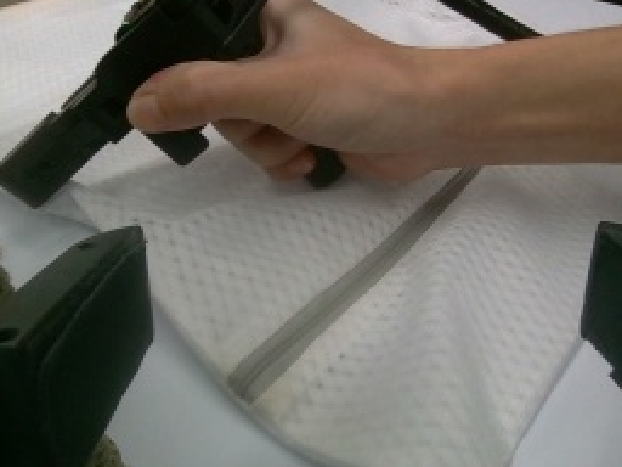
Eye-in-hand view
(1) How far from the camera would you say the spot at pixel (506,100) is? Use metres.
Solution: 0.205 metres
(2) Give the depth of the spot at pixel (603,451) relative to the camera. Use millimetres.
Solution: 166 millimetres
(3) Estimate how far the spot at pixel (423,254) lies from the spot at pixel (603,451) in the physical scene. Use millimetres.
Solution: 97 millimetres
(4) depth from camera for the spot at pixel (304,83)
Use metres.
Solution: 0.188 metres
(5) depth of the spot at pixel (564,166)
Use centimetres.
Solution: 28.0 centimetres
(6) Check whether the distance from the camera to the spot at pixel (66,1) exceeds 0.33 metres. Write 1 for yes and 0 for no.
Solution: 1
